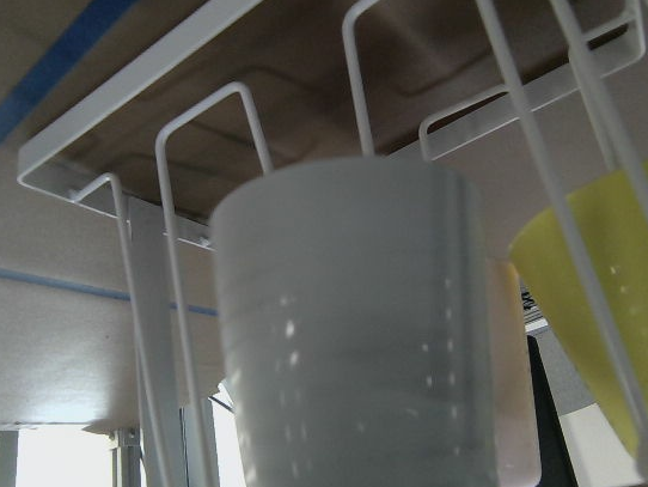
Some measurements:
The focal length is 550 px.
For this image, determine the depth of the surface at (60, 192). Depth: 9.6 inches.
The surface at (40, 300) or the surface at (300, 133): which one is nearer the camera? It looks like the surface at (300, 133) is nearer.
quick q: the surface at (378, 89) under 6 inches from the cam? (yes/no) no
Between the surface at (622, 293) and the surface at (391, 207), which is nearer the lens? That's the surface at (391, 207).
Can you estimate how far the surface at (40, 300) is from the surface at (291, 375)? I get 11.6 inches.
Along the viewing direction, how far away is the surface at (291, 375)? It's roughly 4.8 inches from the lens.
